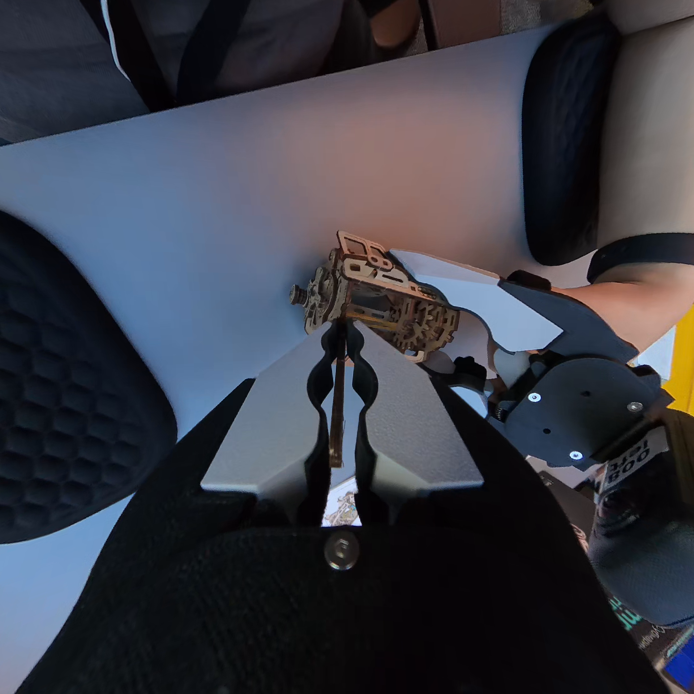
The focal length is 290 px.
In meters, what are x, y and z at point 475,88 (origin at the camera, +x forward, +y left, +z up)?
(0.218, -0.097, 0.194)

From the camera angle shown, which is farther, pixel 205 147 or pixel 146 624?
pixel 205 147

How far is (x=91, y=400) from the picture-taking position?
16.5 cm

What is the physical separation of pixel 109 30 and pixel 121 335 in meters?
0.144

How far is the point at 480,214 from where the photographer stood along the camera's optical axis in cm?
25.3

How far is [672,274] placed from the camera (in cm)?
18.6

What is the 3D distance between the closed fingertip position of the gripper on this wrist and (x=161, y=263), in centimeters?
11.8

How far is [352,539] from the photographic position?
0.052 m

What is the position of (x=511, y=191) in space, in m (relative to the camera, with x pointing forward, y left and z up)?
(0.258, -0.146, 0.138)

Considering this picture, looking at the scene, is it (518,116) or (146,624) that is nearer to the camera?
(146,624)

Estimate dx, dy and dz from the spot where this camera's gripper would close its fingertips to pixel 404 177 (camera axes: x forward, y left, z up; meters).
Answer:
(0.065, -0.044, 0.114)

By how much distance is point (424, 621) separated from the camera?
0.042 meters

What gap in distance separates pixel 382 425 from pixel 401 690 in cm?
4.7

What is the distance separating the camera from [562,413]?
0.161 metres

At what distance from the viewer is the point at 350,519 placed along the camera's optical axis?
29.7cm

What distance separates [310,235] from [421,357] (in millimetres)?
114

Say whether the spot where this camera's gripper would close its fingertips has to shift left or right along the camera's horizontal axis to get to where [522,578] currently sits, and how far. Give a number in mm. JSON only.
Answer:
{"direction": "right", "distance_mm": 30}

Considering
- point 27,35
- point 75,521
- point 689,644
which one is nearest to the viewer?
point 27,35

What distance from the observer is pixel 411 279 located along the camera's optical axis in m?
0.170

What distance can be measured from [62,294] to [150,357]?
55mm

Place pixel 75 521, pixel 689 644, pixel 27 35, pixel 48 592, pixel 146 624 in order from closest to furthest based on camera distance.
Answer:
pixel 146 624 → pixel 27 35 → pixel 75 521 → pixel 48 592 → pixel 689 644

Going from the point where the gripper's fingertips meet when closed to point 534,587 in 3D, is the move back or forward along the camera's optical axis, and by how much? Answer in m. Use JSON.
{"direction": "back", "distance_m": 0.108}

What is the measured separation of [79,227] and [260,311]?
0.104 metres

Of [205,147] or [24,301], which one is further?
[205,147]

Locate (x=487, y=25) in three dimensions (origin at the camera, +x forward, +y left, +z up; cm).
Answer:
(31.0, -15.0, 34.3)

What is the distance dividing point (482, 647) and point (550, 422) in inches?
6.28

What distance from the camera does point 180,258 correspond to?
0.178m
